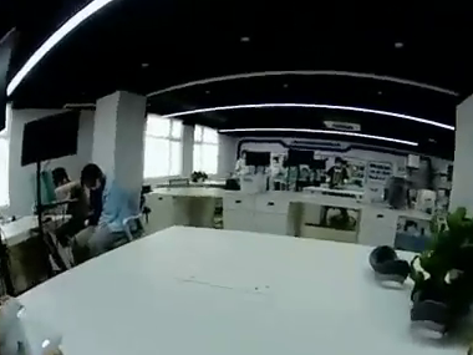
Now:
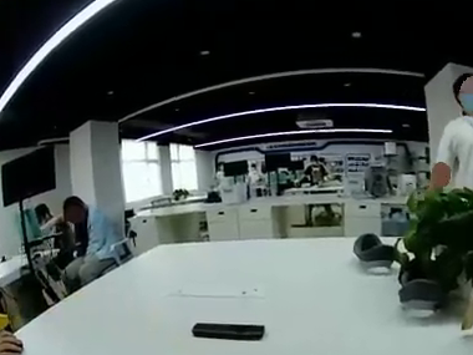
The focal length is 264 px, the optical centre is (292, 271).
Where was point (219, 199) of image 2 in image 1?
[238, 188]
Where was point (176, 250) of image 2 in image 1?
[190, 234]
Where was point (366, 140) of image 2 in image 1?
[391, 149]
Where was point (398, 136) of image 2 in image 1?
[423, 150]
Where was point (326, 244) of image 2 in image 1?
[342, 250]
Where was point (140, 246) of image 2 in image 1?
[152, 223]
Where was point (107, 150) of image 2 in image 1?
[132, 122]
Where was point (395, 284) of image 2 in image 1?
[406, 301]
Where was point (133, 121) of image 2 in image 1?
[162, 97]
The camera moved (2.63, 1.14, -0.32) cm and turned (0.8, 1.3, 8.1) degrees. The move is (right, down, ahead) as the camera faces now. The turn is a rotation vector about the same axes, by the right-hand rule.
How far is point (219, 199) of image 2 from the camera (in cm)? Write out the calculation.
Match in image 1: (238, 188)
Lens distortion: small
Corrected for the turn = (238, 188) rotated by (-0.8, -1.3, -8.1) degrees = (221, 200)
Shift in x = 221 − 219 = 2 px, too small to triangulate
Depth ≈ 356.5 cm
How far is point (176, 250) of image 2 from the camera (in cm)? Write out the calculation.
Match in image 1: (190, 234)
Lens distortion: too large to triangulate
Depth ≈ 117.9 cm
